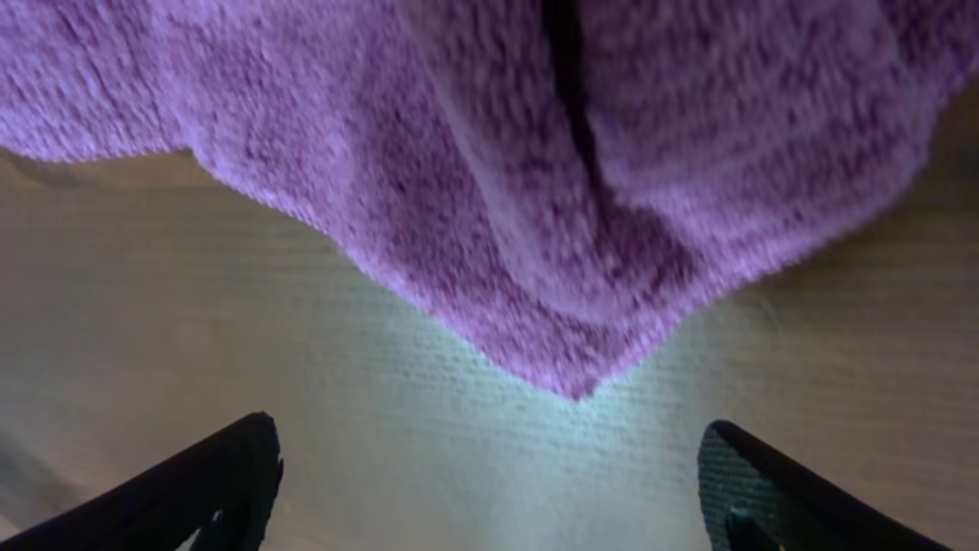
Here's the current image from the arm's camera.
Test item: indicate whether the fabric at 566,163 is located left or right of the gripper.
The fabric at 566,163? right.

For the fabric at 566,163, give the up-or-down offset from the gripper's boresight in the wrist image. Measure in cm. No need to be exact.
I'd say 6 centimetres up.

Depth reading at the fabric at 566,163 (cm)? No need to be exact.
The camera is 6 centimetres from the fabric at 566,163.

